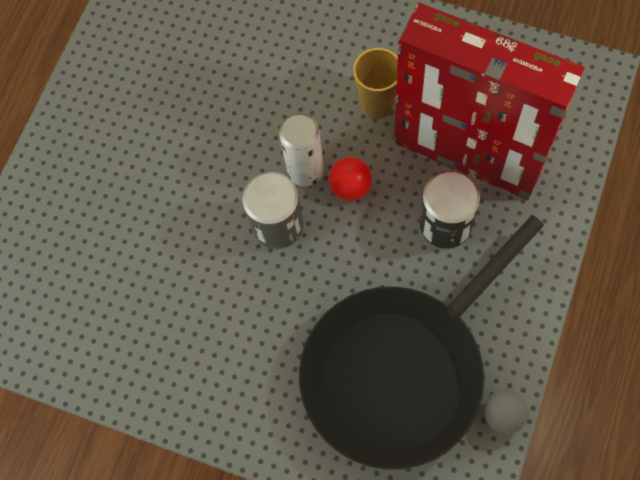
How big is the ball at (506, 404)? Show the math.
Physical span ~ 5.5 cm
Edge pixels: (506, 389), (506, 433)
Apparent span = 433 - 389 = 44 px
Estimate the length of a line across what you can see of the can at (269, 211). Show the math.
Physical span ~ 7.1 cm
Edge pixels: (248, 219), (299, 202)
Apparent span = sqrt((299 - 248)**2 + (219 - 202)**2) = 54 px
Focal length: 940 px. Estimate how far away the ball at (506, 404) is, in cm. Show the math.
Depth = focal length * physical span / apparent span = 940 * 5.5 / 44 = 117.5 cm
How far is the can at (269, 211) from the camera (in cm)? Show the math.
Depth = focal length * physical span / apparent span = 940 * 7.1 / 54 = 123.6 cm
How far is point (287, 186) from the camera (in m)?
1.247
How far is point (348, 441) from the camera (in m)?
1.227
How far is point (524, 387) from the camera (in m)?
1.251
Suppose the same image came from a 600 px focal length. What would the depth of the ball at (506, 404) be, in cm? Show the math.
Depth = focal length * physical span / apparent span = 600 * 5.5 / 44 = 75.0 cm
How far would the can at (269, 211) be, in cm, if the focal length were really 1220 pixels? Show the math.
Depth = focal length * physical span / apparent span = 1220 * 7.1 / 54 = 160.4 cm
